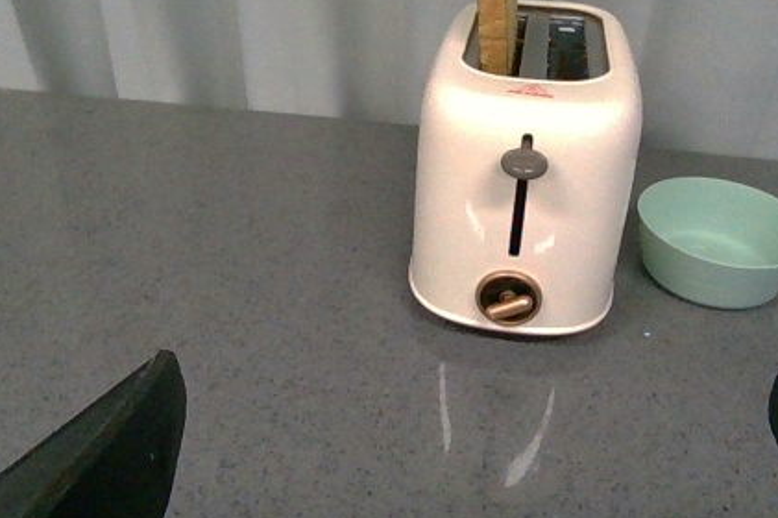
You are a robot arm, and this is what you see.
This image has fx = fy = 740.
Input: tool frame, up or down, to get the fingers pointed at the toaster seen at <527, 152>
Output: down
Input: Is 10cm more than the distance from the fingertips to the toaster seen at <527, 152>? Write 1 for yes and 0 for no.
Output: 0
